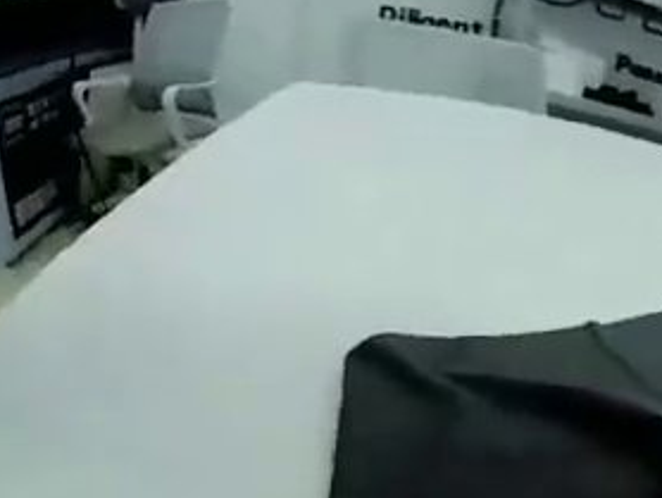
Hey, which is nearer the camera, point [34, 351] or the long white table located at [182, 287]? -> point [34, 351]
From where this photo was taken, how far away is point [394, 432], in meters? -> about 0.169 m
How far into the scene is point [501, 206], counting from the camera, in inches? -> about 15.9 in
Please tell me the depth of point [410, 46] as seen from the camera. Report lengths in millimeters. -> about 999 mm
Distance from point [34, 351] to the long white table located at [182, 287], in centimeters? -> about 8.6 cm
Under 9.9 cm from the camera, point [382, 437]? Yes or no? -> no
